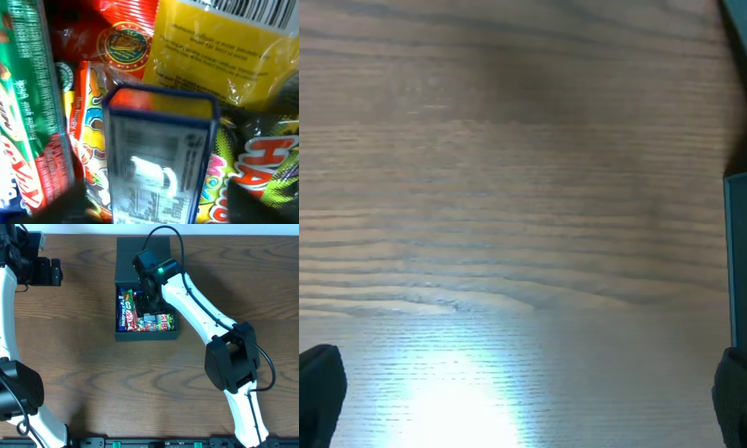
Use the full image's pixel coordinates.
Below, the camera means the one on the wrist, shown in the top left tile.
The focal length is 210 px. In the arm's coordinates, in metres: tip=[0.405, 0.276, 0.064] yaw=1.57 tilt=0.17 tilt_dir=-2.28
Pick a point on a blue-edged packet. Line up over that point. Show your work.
Blue-edged packet: pixel (155, 161)
Going straight down, the gripper lands at: (152, 193)
Offset right in the image ≈ 0.003 m
Offset up in the image ≈ 0.025 m
Image right, in the arm's axes = (cos(yaw), sin(yaw)) = (cos(1.57), sin(1.57)) = (0.001, 1.000)
Image up, in the arm's axes = (-sin(yaw), cos(yaw)) = (-1.000, 0.001)
Move = offset right * image right + offset up * image up = 0.003 * (0.001, 1.000) + 0.025 * (-1.000, 0.001) = (-0.025, 0.003) m
Target = tip + move = (0.405, 0.276) + (-0.025, 0.003) = (0.380, 0.279) m
Length of the move = sqrt((-0.025)^2 + 0.003^2) = 0.025 m
Lined up to begin with (within 0.02 m)? 0.025 >= 0.02, so no
